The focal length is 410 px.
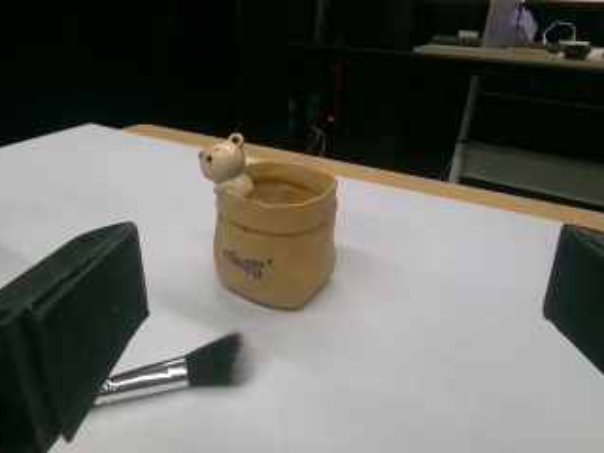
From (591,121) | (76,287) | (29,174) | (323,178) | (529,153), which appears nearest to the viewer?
(76,287)

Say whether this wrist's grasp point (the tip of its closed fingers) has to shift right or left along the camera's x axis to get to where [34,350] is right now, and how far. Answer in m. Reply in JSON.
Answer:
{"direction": "left", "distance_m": 0.047}

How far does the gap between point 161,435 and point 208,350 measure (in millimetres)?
44

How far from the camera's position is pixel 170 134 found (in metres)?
0.671

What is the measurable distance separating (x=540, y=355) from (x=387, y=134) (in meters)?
1.499

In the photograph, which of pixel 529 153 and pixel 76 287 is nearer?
pixel 76 287

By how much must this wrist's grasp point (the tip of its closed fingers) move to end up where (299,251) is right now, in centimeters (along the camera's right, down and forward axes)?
(-1.3, 0.9, 13.7)

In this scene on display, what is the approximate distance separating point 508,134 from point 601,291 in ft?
5.679

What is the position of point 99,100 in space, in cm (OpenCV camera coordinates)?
(-68.8, -42.6, 139.9)

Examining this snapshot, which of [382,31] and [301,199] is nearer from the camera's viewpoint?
[301,199]

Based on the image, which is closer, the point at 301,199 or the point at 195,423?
the point at 195,423

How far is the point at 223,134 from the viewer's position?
61.71 inches

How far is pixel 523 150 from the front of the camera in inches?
61.77

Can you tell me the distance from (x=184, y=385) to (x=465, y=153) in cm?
163.2

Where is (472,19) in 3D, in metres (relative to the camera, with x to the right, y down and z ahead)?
(0.665, -0.805, 1.574)

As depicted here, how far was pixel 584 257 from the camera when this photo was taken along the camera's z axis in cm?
8.0

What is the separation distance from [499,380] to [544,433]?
33 mm

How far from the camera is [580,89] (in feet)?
4.634

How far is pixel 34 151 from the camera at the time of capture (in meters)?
0.537

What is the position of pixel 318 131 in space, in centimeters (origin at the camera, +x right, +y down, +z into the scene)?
(7.9, -46.5, 200.3)

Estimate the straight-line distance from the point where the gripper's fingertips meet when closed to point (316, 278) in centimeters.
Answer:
15.9

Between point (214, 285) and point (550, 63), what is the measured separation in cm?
101.6

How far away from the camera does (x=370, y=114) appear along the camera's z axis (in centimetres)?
167.3

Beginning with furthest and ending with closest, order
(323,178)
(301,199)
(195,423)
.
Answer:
(301,199) → (323,178) → (195,423)

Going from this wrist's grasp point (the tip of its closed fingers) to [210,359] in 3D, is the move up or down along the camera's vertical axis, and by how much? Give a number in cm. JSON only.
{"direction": "down", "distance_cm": 6.3}

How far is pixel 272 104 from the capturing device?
5.290 ft

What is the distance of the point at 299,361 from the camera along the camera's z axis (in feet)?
0.760
